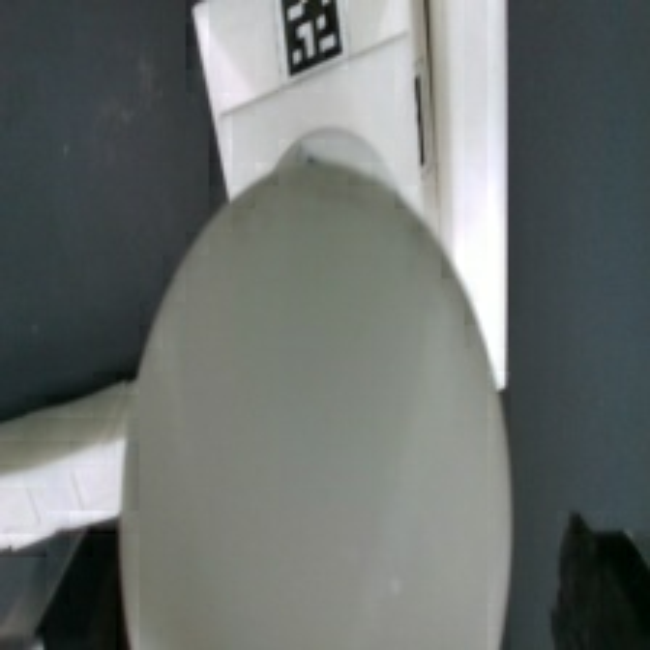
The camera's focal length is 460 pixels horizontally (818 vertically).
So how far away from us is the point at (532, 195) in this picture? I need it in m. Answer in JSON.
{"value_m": 0.205}
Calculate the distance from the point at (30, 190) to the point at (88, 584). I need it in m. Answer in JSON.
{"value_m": 0.163}
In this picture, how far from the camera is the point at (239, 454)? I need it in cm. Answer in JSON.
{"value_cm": 6.9}
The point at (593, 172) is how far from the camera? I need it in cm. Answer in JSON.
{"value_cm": 20.4}
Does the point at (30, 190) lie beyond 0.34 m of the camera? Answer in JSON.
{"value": false}
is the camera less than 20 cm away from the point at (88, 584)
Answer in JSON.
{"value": true}
